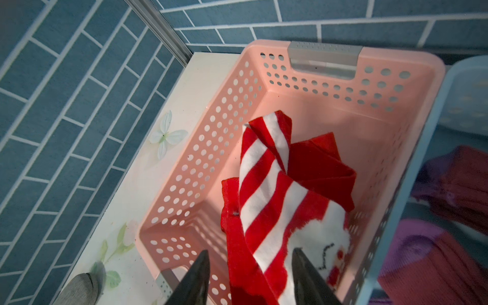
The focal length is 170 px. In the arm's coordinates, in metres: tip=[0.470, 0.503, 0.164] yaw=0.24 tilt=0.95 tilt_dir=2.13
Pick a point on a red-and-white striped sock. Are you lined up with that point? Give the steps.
Red-and-white striped sock: pixel (266, 185)
Where the gripper would land if lowered straight down: (262, 253)
Gap right in the picture ≈ 0.002 m
Gap up in the picture ≈ 0.047 m
Picture right, in the arm's axes = (cos(yaw), sin(yaw)) = (cos(0.24), sin(0.24)) = (0.971, 0.238)
Picture up, in the arm's axes = (-sin(yaw), cos(yaw)) = (-0.238, 0.971)
Move = gap right × picture right + gap up × picture up = 0.002 × (0.971, 0.238) + 0.047 × (-0.238, 0.971) = (-0.009, 0.046) m
Target = tip + move = (0.470, 0.503) + (-0.009, 0.046) = (0.461, 0.549) m
Length of the move = √((-0.009)² + 0.046²) = 0.047 m
Lined up (within 0.02 m)? 0.047 ≥ 0.02, so no
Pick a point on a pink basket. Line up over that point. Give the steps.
Pink basket: pixel (224, 110)
Where the gripper would land if lowered straight down: (262, 253)
Gap right in the picture ≈ -0.068 m
Gap up in the picture ≈ 0.166 m
Picture right, in the arm's axes = (cos(yaw), sin(yaw)) = (cos(0.24), sin(0.24)) = (0.971, 0.238)
Picture up, in the arm's axes = (-sin(yaw), cos(yaw)) = (-0.238, 0.971)
Move = gap right × picture right + gap up × picture up = -0.068 × (0.971, 0.238) + 0.166 × (-0.238, 0.971) = (-0.106, 0.145) m
Target = tip + move = (0.470, 0.503) + (-0.106, 0.145) = (0.364, 0.648) m
Length of the move = √((-0.106)² + 0.145²) = 0.180 m
Lined up already (within 0.02 m)? 0.180 ≥ 0.02, so no
